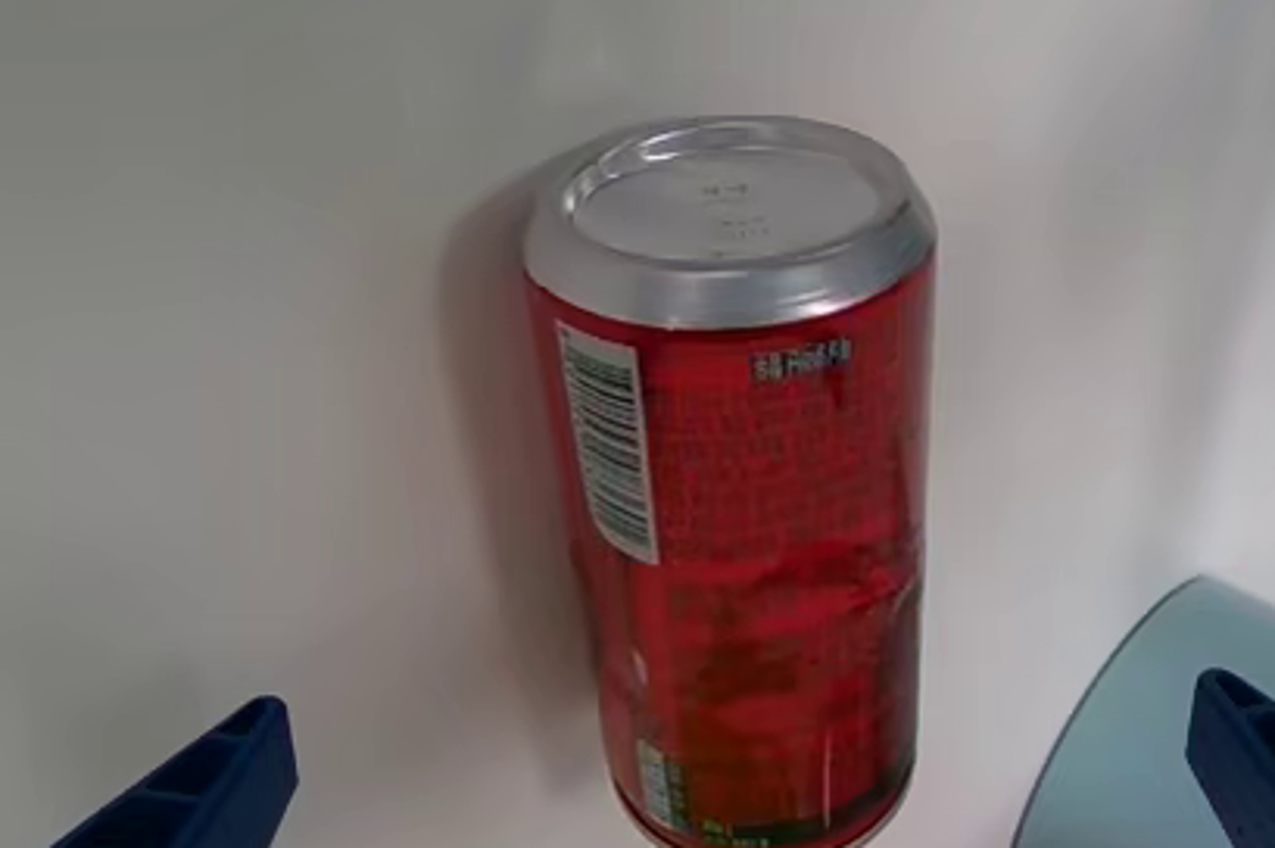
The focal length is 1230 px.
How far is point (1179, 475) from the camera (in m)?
0.38
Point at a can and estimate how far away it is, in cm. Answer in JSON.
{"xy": [734, 375], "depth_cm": 13.7}
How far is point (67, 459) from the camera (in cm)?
13.2
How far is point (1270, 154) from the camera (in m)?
0.34
